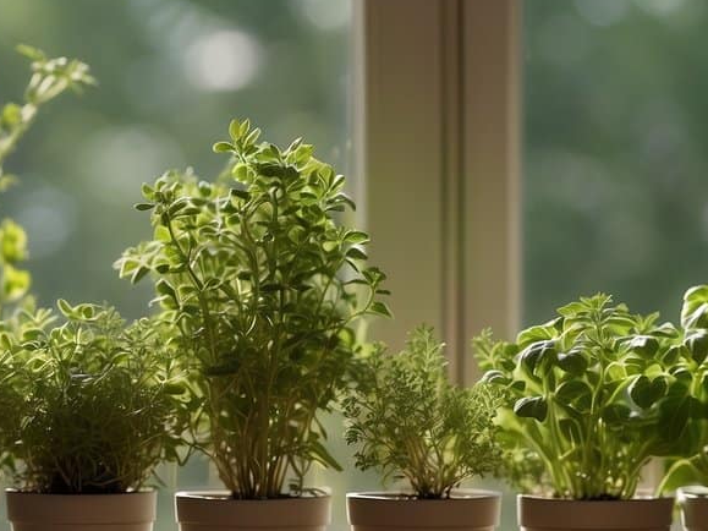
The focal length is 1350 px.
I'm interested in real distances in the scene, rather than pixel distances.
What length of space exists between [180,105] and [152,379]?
0.45 m

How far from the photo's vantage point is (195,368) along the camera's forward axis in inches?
48.6

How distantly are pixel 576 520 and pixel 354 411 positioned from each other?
220mm

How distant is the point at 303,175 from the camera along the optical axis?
4.03ft

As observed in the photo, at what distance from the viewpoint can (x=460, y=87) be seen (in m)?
1.51

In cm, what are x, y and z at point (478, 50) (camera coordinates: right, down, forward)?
(14, -24, 151)

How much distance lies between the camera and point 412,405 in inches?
47.7

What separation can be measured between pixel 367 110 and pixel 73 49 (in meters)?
0.36

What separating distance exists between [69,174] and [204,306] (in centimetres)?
41

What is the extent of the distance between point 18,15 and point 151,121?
0.65 feet

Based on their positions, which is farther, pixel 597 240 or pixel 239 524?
pixel 597 240

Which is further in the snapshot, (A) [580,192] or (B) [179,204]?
(A) [580,192]

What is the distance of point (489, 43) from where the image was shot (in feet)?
4.95

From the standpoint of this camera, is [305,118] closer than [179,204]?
No

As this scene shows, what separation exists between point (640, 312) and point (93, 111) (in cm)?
66

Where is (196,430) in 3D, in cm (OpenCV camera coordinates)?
(-15, 15, 125)

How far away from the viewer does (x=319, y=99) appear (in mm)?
1556

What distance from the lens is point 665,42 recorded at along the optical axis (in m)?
1.70

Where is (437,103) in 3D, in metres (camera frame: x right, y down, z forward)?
(0.09, -0.18, 1.50)

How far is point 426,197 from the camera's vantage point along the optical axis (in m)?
1.50

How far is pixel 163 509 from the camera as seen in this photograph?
1577 mm
